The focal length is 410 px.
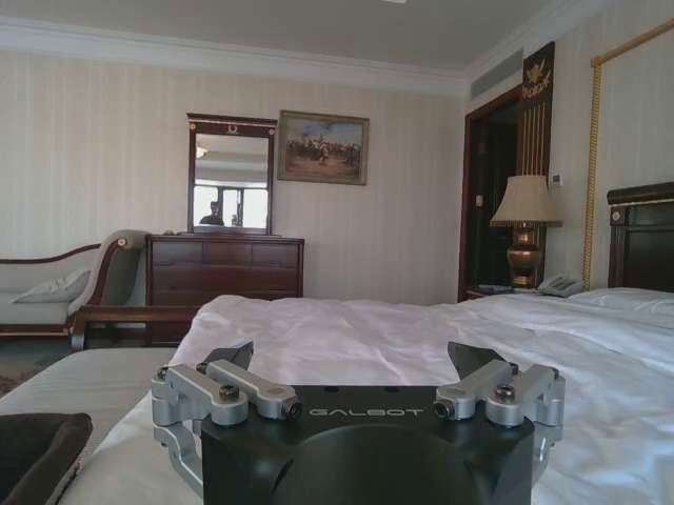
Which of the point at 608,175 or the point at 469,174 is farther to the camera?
the point at 469,174

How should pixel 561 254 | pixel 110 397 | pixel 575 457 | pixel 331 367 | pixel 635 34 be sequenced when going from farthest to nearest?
pixel 561 254 > pixel 635 34 > pixel 110 397 > pixel 331 367 > pixel 575 457

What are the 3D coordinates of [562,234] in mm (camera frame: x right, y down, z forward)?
(1472, -141, 2624)

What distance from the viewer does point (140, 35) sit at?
10.604ft

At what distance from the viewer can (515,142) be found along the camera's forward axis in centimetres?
370.4

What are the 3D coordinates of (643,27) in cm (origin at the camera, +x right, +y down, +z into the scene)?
(160.0, -117.7, 211.1)

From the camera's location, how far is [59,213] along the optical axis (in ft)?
10.59

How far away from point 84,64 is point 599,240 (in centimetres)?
385.9

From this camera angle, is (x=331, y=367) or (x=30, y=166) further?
(x=30, y=166)

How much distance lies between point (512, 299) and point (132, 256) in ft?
8.29

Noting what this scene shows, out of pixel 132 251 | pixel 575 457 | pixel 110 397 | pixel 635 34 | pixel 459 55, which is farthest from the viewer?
pixel 459 55

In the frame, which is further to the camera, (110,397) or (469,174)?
(469,174)

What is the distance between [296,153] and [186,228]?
1130 mm

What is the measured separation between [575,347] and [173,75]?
346.9cm

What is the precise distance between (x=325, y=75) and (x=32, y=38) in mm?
2289

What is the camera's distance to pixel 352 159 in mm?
3684

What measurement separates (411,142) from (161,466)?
3706mm

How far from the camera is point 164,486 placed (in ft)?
1.27

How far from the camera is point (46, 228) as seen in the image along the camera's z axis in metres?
3.21

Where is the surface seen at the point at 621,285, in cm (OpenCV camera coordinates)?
(151.0, 15.4, 213.7)

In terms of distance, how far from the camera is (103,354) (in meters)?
1.44

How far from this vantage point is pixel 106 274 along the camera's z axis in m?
2.65

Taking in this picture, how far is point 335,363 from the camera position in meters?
0.84
